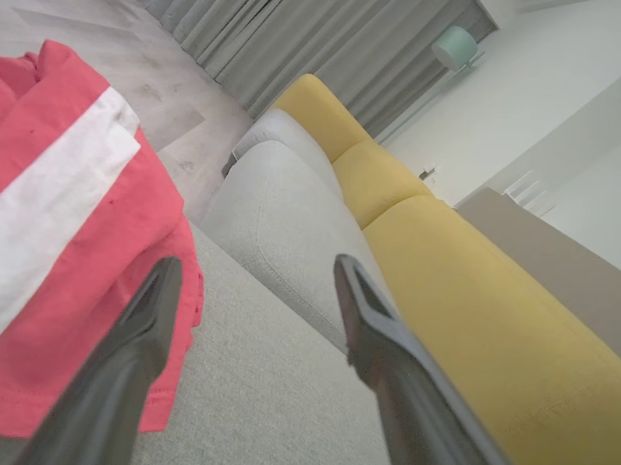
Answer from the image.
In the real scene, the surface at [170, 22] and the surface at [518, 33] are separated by 275 cm, point to point.
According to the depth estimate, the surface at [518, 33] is 304 cm from the camera.
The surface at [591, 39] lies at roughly 221 cm from the camera.
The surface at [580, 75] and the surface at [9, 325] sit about 253 cm from each other.
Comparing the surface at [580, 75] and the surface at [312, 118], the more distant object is the surface at [312, 118].
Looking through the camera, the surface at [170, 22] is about 313 cm away.
